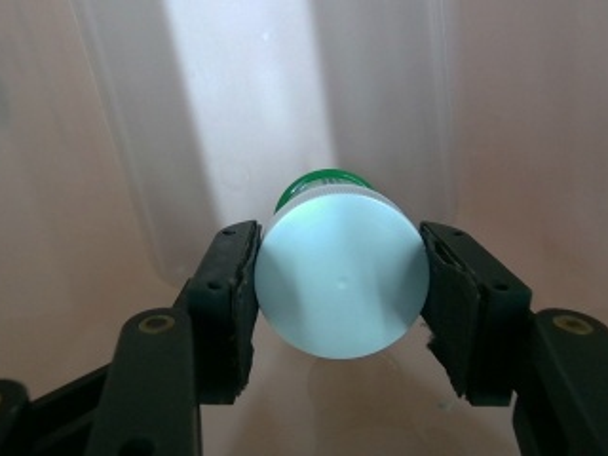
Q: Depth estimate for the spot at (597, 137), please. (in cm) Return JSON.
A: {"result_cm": 18.3}
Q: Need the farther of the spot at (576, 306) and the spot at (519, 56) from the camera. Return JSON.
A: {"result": "spot at (576, 306)"}
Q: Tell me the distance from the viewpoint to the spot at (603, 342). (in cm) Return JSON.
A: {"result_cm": 6.2}
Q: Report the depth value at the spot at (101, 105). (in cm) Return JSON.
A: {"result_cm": 17.1}
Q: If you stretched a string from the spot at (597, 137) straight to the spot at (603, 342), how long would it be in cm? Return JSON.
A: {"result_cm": 15.9}
